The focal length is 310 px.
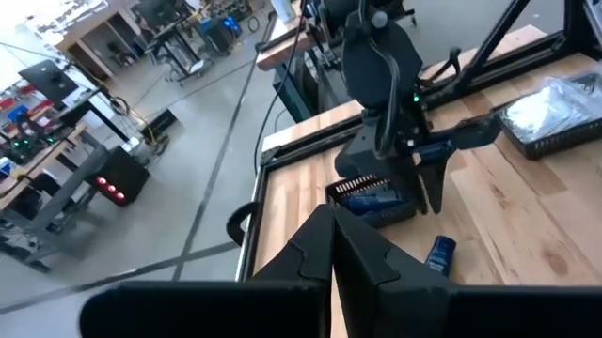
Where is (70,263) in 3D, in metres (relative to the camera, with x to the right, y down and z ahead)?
(-2.385, 0.941, 3.084)

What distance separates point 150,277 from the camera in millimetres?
2287

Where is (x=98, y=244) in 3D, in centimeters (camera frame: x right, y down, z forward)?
(-210.5, 75.1, 310.2)

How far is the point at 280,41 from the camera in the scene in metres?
1.83

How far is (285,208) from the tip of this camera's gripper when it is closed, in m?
0.60

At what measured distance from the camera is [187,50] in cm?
587.2

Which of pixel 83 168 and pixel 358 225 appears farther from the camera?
pixel 83 168

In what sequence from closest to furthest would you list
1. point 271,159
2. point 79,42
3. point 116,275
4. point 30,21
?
point 271,159 → point 116,275 → point 30,21 → point 79,42

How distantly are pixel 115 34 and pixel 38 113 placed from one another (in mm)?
2723

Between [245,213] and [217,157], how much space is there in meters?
2.67

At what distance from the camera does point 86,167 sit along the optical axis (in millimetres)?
3295

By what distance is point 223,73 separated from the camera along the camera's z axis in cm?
554.5

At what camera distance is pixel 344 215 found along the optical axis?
0.10 metres

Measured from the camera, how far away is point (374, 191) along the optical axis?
57.5cm

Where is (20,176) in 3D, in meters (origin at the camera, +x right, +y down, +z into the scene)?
(-2.545, 0.048, 2.711)

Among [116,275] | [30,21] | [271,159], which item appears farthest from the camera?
[30,21]

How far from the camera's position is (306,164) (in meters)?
0.79

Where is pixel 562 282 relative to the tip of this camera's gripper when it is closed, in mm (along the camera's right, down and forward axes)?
(302, 114, 253)

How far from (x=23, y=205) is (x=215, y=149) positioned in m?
1.83

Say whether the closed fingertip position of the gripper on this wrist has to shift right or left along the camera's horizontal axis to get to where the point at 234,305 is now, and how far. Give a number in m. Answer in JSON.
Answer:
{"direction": "left", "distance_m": 0.018}

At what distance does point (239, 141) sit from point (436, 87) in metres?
2.75

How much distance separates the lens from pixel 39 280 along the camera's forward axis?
10.355 ft

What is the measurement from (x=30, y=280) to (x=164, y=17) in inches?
178.06

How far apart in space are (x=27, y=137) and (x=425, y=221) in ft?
13.85

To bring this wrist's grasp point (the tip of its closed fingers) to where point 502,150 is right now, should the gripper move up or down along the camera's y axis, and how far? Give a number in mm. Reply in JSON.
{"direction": "up", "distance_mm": 56}

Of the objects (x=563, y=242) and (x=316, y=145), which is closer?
(x=563, y=242)

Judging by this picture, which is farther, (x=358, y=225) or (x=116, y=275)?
(x=116, y=275)
